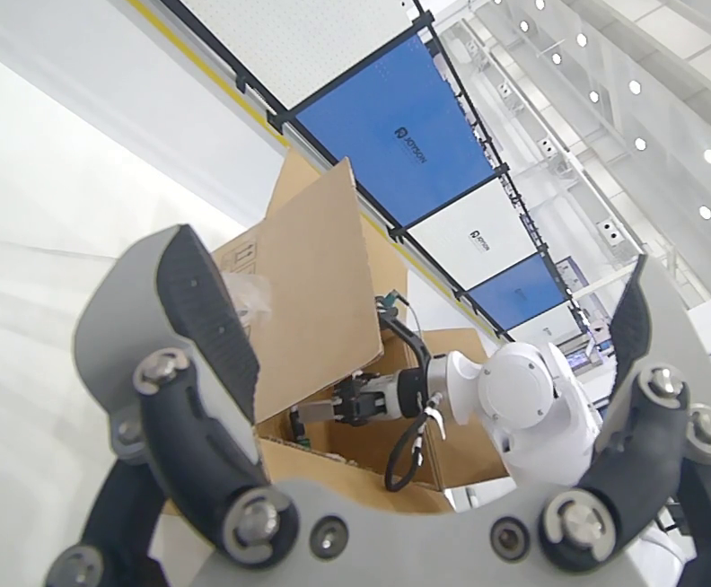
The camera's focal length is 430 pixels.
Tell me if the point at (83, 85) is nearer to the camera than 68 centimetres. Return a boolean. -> False
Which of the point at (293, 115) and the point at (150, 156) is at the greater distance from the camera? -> The point at (293, 115).
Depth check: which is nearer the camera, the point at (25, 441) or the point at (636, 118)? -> The point at (25, 441).
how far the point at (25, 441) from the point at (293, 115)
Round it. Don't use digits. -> Two hundred sixty-two centimetres.
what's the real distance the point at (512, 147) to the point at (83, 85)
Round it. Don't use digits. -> Nine hundred forty-five centimetres.
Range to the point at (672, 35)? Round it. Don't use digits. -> Seven hundred three centimetres.
